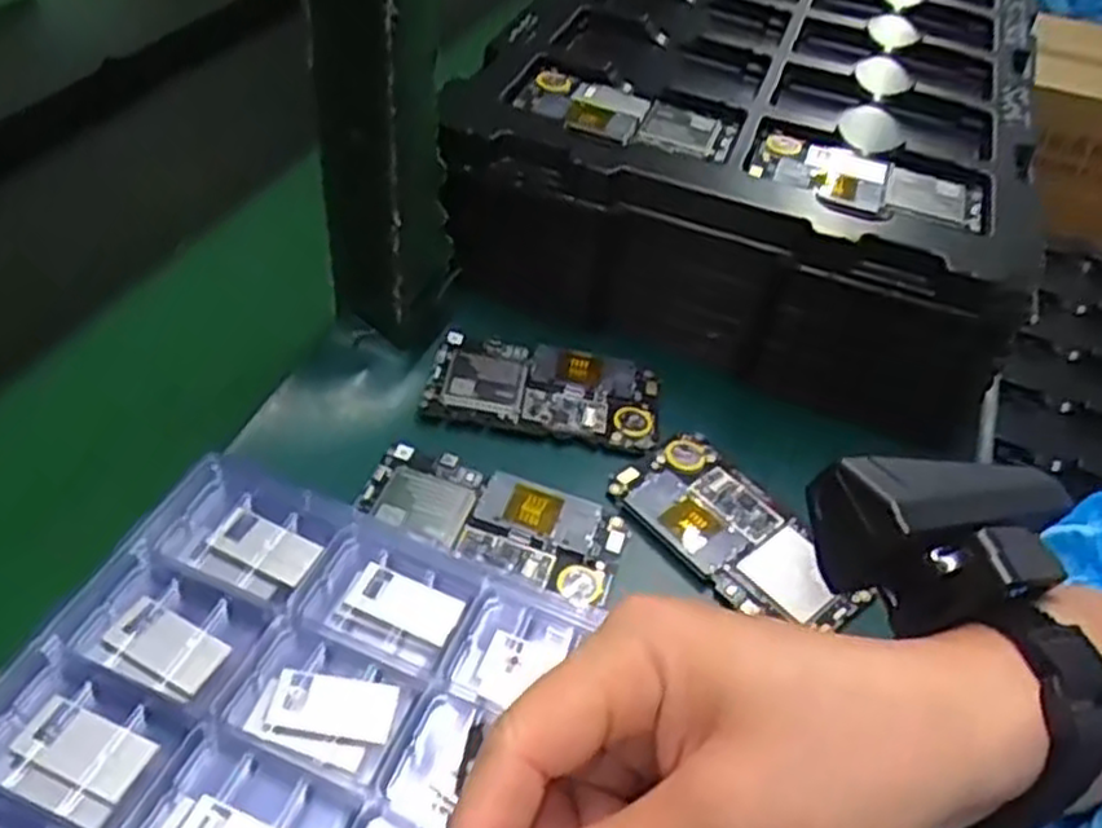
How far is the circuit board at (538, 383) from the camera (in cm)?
48.9
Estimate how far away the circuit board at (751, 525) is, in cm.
43.3
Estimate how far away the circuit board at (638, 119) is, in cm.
50.5
